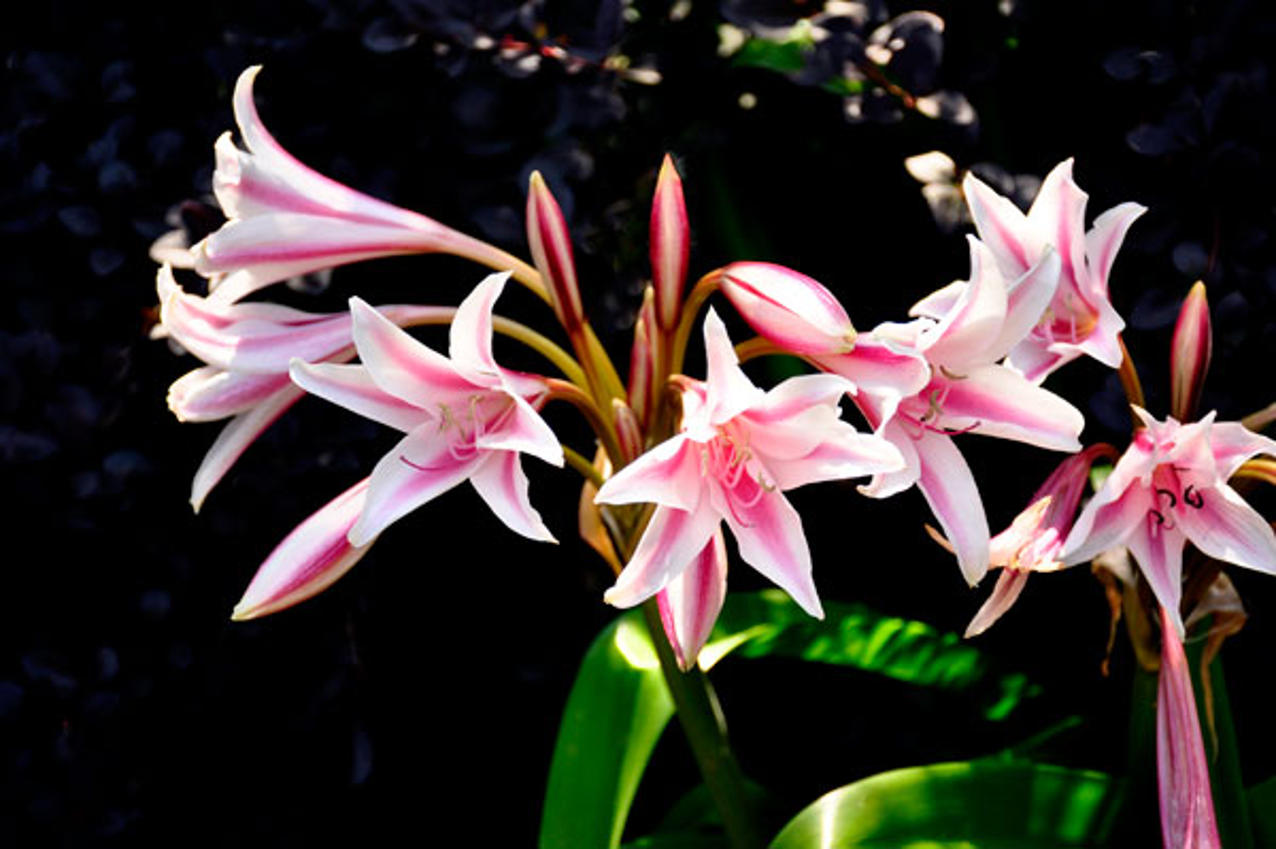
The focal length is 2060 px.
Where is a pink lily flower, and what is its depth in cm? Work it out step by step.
Location: (968, 396)
Edges: (964, 575), (989, 252)
Apparent span = sqrt((989 - 964)^2 + (575 - 252)^2) = 324 px
Actual span: about 10.5 cm
Depth = focal length * actual span / apparent span = 2060 * 10.5 / 324 = 66.8 cm
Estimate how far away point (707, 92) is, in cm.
89.4
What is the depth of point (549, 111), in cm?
84.2
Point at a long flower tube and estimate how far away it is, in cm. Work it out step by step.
Location: (307, 220)
Edges: (217, 194), (536, 279)
Apparent span = sqrt((536 - 217)^2 + (279 - 194)^2) = 330 px
Actual span: about 11.6 cm
Depth = focal length * actual span / apparent span = 2060 * 11.6 / 330 = 72.4 cm
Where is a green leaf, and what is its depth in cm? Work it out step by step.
Location: (864, 645)
Edges: (719, 616), (1038, 688)
Apparent span = sqrt((1038 - 719)^2 + (688 - 616)^2) = 327 px
Actual span: about 13.6 cm
Depth = focal length * actual span / apparent span = 2060 * 13.6 / 327 = 85.7 cm
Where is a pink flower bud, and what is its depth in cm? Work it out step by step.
Location: (668, 245)
Edges: (668, 156), (668, 328)
Apparent span = 328 - 156 = 172 px
Actual span: about 5.8 cm
Depth = focal length * actual span / apparent span = 2060 * 5.8 / 172 = 69.5 cm
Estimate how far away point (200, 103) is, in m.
0.876
